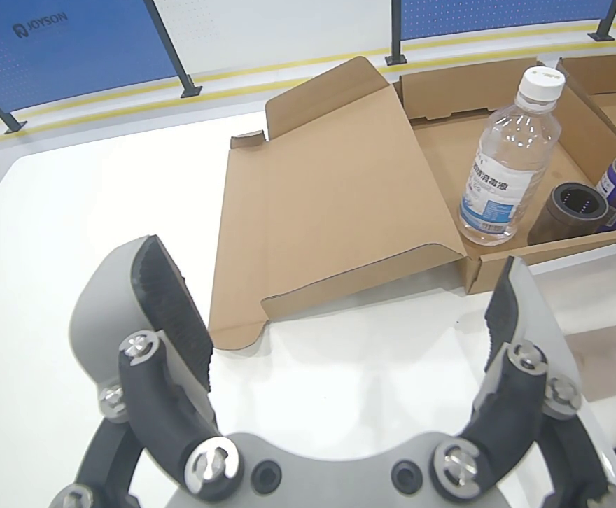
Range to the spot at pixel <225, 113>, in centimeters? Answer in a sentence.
Relative to the camera, the spot at pixel <225, 113> sits at a depth of 219.3cm.
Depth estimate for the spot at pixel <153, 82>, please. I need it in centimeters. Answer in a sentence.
The spot at pixel <153, 82> has a depth from the camera of 240.5cm.
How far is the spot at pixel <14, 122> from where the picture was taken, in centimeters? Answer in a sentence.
The distance between the lens and the spot at pixel <14, 122> is 262.8cm.
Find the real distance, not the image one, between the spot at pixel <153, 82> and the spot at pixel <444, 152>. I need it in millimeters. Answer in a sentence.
The distance of the spot at pixel <153, 82> from the spot at pixel <444, 152> is about 2587mm.
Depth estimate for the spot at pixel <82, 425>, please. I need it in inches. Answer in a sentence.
Measured from the camera, the spot at pixel <82, 425> is 13.3in away.
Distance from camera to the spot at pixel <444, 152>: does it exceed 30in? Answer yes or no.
No
